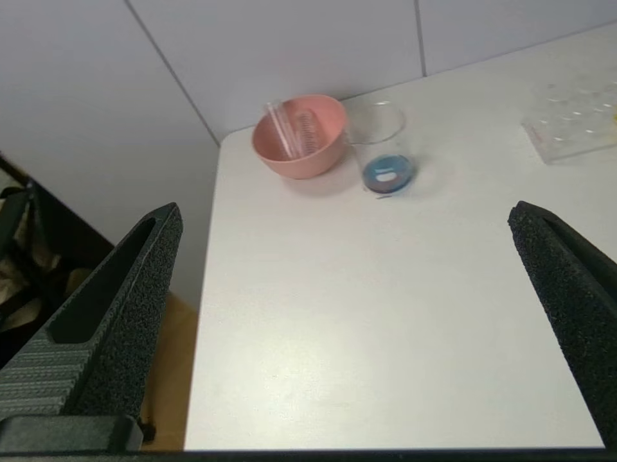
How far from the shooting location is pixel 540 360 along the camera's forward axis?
40.6 cm

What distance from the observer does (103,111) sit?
29.06 inches

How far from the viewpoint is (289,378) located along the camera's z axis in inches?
18.91

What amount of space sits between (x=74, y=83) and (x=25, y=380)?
2.492 ft

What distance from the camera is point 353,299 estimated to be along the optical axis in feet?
1.683

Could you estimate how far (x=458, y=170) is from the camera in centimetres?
57.3

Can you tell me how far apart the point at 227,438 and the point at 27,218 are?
890 millimetres

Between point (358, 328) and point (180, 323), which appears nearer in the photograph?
point (358, 328)

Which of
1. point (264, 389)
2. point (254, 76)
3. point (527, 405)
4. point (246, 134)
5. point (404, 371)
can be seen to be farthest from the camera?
point (246, 134)

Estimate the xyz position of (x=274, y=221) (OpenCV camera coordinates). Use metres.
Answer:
(-0.050, -0.014, 0.629)

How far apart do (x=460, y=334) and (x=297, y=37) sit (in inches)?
19.46

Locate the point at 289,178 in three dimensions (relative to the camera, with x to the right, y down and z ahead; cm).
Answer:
(-2.9, -8.2, 64.3)

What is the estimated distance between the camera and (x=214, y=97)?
0.726m

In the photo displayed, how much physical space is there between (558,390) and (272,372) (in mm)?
299

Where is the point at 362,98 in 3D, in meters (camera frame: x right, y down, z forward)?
(0.095, -0.232, 0.723)

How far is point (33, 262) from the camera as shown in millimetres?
1075

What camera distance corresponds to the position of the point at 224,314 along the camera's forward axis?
56.1 centimetres

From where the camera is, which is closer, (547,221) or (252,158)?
(547,221)

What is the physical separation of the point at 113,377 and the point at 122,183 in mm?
900

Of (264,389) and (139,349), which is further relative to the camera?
(264,389)

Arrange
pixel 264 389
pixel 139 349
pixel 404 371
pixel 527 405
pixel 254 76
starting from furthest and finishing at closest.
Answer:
pixel 254 76 → pixel 264 389 → pixel 404 371 → pixel 527 405 → pixel 139 349

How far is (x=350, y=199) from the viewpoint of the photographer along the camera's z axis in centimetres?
60.6

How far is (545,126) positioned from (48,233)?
1089 mm
